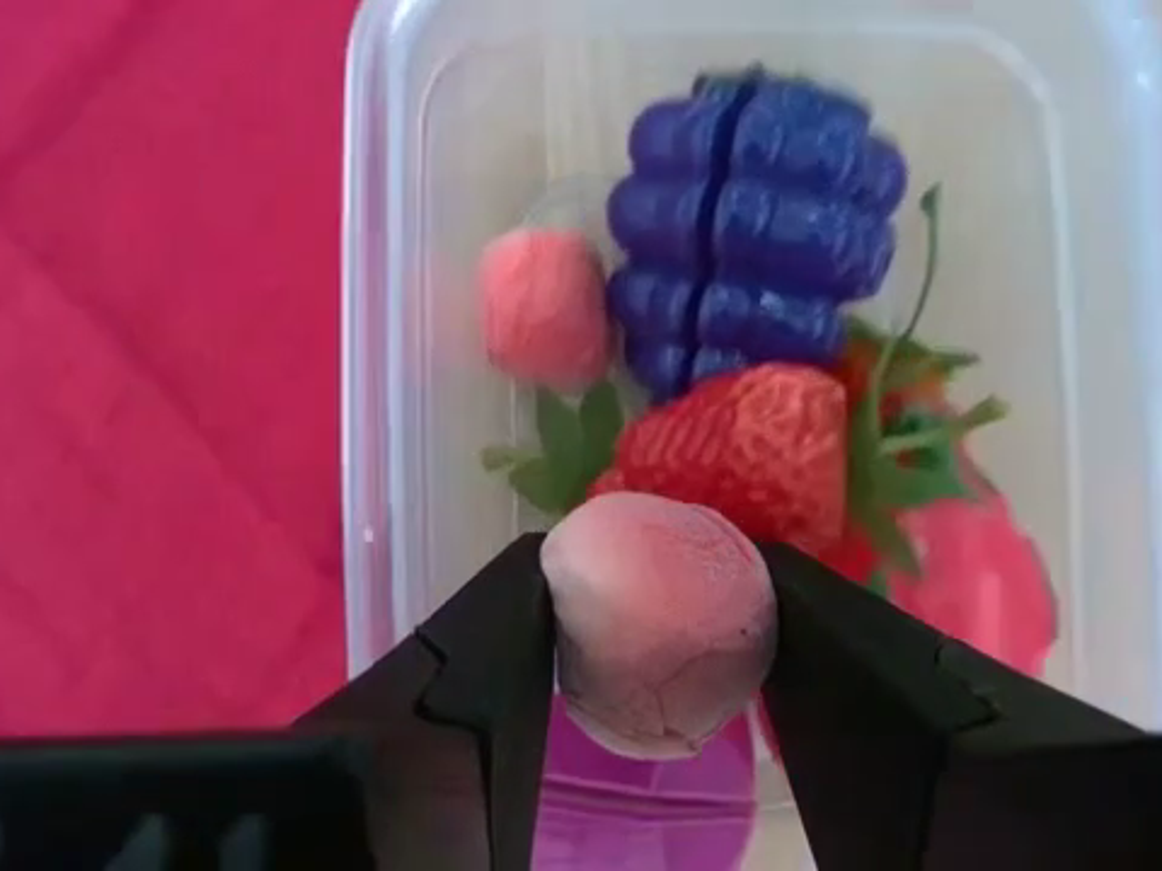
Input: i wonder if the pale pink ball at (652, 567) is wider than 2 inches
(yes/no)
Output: no
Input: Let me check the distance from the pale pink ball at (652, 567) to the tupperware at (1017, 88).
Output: approximately 5.8 inches
